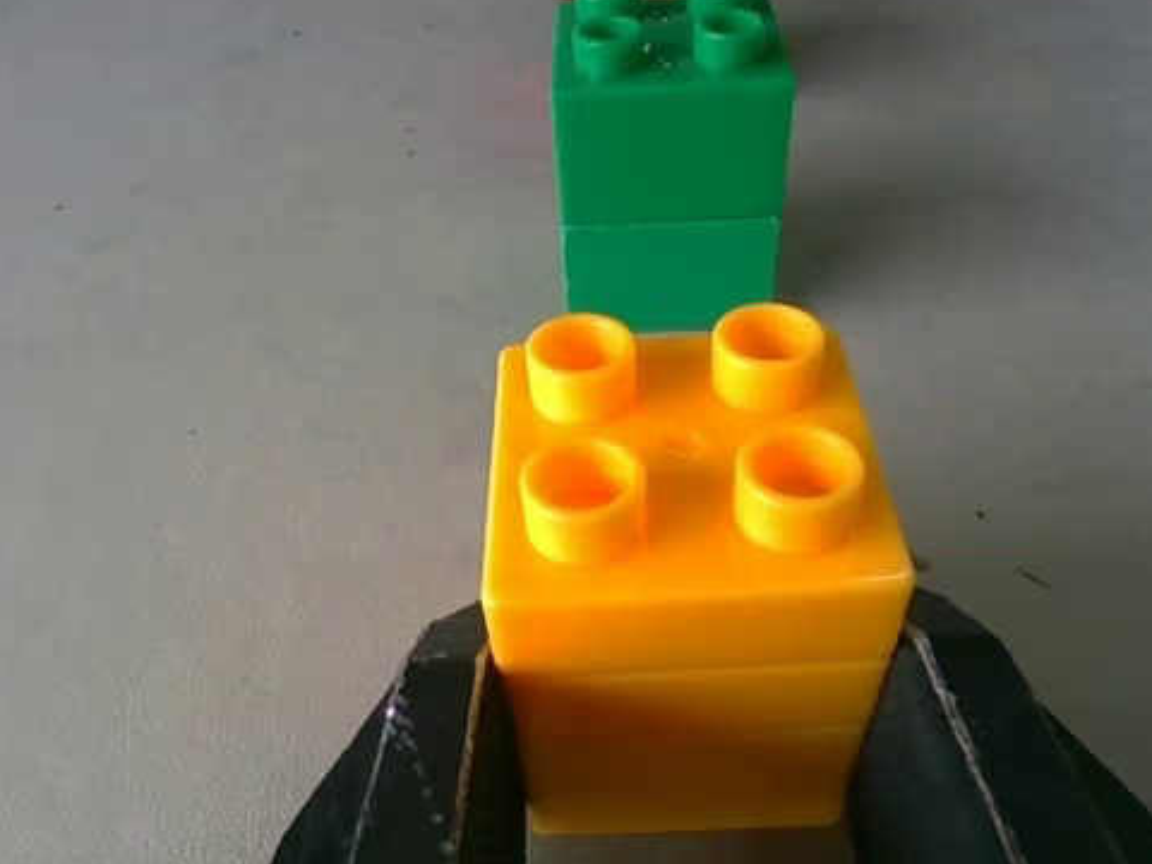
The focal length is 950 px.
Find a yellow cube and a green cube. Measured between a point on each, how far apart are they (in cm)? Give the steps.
Yellow cube: pixel (687, 589), depth ≈ 7.1 cm
Green cube: pixel (675, 142), depth ≈ 12.9 cm
Offset in the image plane ≈ 6.0 cm
Depth offset = 12.9 − 7.1 = 5.8 cm
Distance = √(offset in the image plane² + depth offset²) = √(6.0² + 5.8²) = 8.3 cm
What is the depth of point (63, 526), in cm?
13.0
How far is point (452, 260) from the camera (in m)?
0.165
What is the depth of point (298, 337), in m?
0.154
